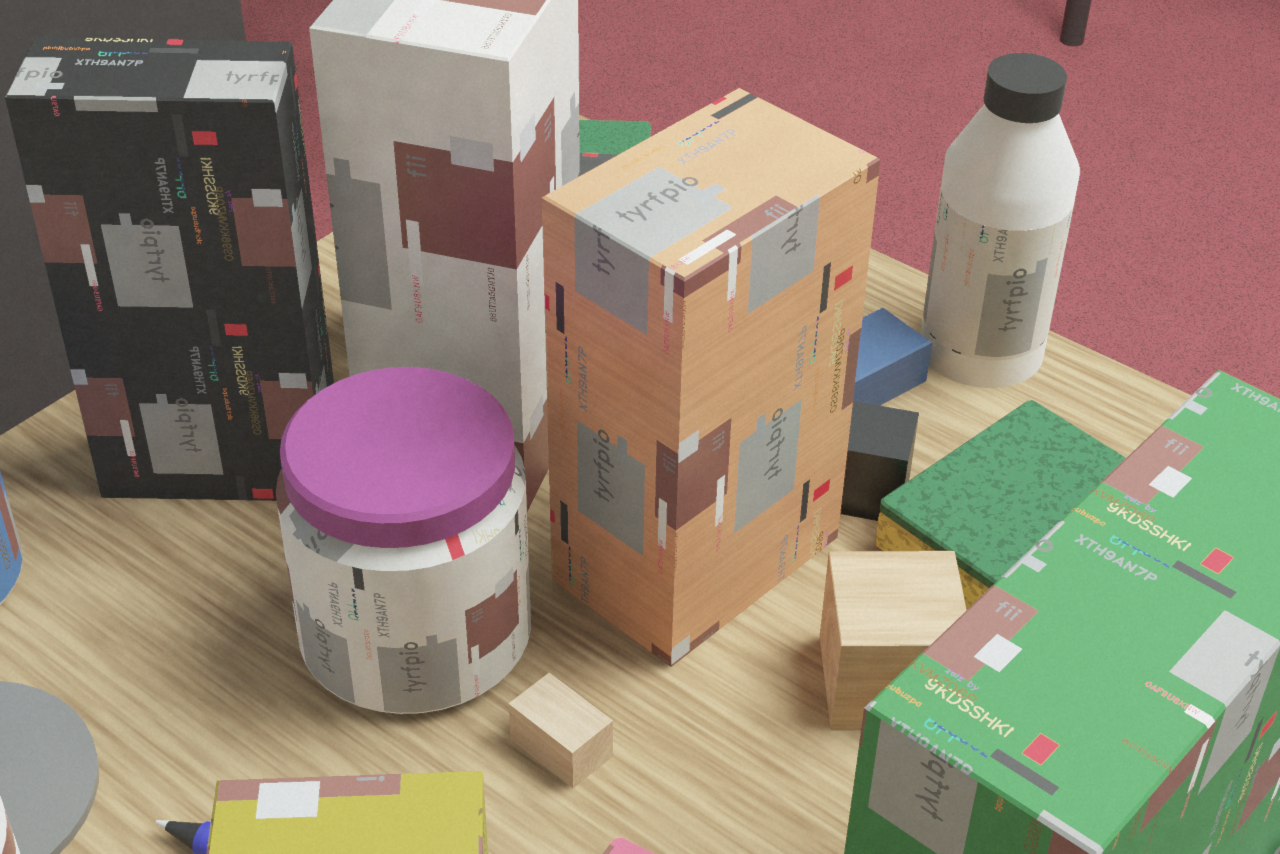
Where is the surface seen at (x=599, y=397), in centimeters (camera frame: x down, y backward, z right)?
(-1.0, -62.5, -1.3)

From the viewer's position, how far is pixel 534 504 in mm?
739

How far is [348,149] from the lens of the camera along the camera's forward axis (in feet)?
2.111

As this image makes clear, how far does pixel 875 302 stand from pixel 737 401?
0.235 metres

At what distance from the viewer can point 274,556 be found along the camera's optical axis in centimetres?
71.6

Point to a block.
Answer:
[876,457]

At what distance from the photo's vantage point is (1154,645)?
42.3 centimetres

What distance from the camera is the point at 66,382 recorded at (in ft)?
3.718

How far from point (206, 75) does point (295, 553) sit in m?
0.161

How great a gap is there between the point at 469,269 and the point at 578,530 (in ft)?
0.328

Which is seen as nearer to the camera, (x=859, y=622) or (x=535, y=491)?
(x=859, y=622)

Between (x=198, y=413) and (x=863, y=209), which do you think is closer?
(x=863, y=209)

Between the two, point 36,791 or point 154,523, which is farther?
point 154,523

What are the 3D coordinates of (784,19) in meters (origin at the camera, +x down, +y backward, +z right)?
(-0.482, -2.249, 0.171)

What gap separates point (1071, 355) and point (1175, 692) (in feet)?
1.359

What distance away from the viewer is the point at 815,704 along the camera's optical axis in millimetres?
665

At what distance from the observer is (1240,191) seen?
1.990m

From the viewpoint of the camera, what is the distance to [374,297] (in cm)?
68.4
